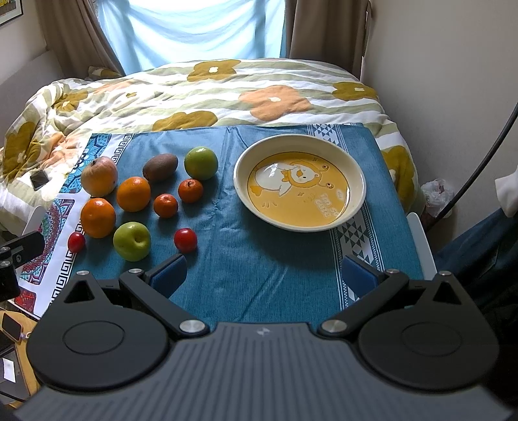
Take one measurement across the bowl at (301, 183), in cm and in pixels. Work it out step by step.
True size: about 20.1 cm
Edge pixels: (233, 182), (365, 182)
Apparent size = 365 - 233 = 132 px
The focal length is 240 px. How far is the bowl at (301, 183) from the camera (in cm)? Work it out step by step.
Depth = focal length * true size / apparent size = 240 * 20.1 / 132 = 36.5 cm
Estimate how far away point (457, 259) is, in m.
0.36
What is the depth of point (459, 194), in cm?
50.8
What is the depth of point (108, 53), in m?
1.27
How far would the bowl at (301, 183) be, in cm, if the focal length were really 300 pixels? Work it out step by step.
Depth = focal length * true size / apparent size = 300 * 20.1 / 132 = 45.7 cm
